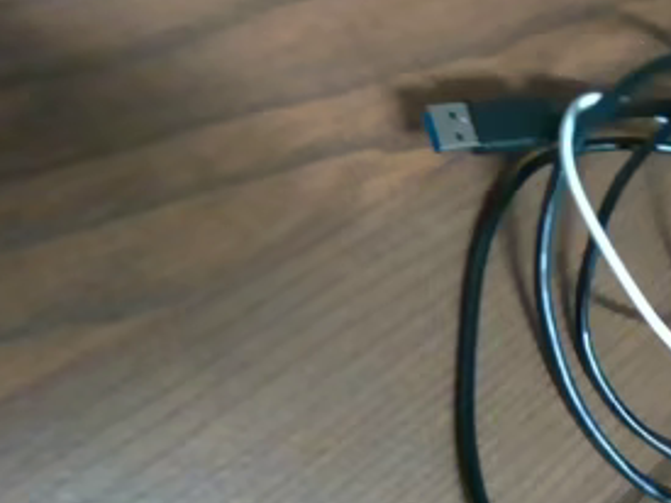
- camera depth of point (635, 457) (inches): 9.3
- point (669, 123) camera depth (inches): 9.8
- camera proximity point (664, 91) vs point (313, 264): point (313, 264)
- distance from point (635, 457) to point (669, 123) (inches): 4.3
- viewer distance to point (289, 247) (inches): 7.9
